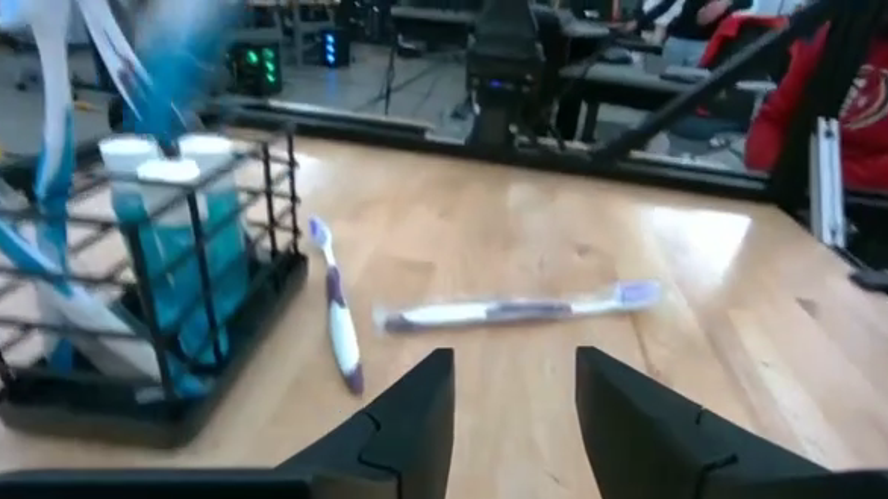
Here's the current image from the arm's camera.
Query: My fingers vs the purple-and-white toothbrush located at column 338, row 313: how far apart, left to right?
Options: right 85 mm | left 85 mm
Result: left 85 mm
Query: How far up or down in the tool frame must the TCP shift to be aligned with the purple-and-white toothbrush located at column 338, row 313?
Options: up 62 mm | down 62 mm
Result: down 62 mm
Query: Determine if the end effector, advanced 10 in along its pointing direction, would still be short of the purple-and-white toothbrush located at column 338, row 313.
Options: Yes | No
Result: No
